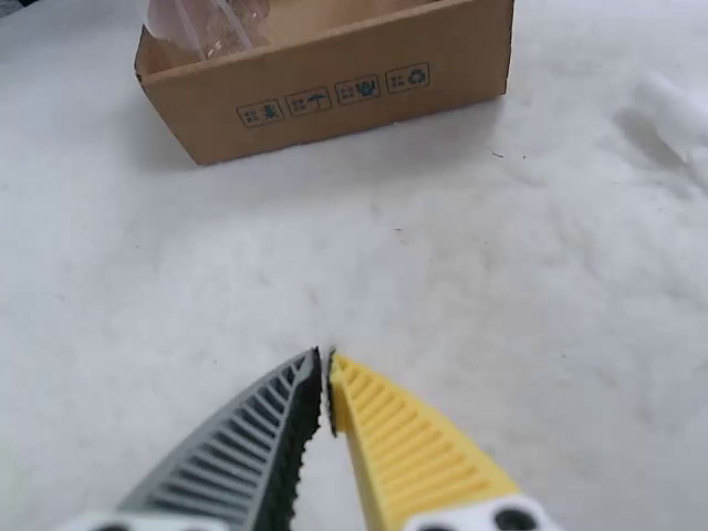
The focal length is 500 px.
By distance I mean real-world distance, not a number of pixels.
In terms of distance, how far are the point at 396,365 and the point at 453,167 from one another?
0.103 meters

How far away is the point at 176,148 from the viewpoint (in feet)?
0.971

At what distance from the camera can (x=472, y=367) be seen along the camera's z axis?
0.616 ft

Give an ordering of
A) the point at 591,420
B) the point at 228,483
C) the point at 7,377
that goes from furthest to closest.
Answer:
the point at 7,377, the point at 591,420, the point at 228,483

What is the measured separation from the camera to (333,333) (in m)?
0.211

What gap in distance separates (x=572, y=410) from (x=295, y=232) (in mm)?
144

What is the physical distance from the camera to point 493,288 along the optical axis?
8.00 inches

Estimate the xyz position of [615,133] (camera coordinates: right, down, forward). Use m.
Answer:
(0.117, -0.060, 0.227)

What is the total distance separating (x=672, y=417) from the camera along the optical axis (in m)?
0.164

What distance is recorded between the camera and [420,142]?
0.840ft

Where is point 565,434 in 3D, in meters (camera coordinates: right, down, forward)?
(0.070, 0.056, 0.169)

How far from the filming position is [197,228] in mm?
262

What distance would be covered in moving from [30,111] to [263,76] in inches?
8.90

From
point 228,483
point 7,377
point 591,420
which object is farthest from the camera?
point 7,377

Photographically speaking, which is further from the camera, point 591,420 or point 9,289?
point 9,289

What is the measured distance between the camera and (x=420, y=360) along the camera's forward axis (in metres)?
0.195

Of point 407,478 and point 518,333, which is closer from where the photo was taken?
point 407,478

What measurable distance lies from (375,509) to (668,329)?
0.144 meters

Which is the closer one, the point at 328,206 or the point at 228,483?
the point at 228,483

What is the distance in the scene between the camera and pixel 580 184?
8.56 inches

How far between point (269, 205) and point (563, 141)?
0.146 m

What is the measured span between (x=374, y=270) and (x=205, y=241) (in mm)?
92

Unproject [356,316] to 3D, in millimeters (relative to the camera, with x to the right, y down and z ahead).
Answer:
(0, 21, 213)
